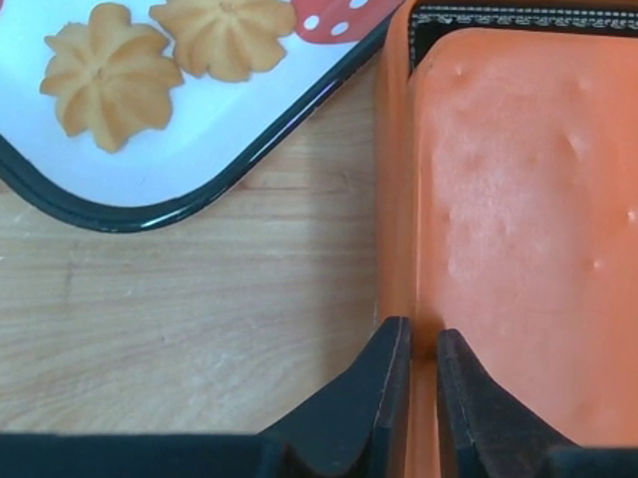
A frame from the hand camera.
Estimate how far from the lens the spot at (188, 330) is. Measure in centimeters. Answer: It's about 22.0cm away.
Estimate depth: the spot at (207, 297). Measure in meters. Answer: Depth: 0.220m.
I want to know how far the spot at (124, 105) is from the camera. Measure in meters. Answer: Its depth is about 0.218m.
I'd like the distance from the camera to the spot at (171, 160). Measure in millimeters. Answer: The camera is 216mm from the spot at (171, 160).
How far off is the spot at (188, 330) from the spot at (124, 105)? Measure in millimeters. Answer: Looks like 77mm.
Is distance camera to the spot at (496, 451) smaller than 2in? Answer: no
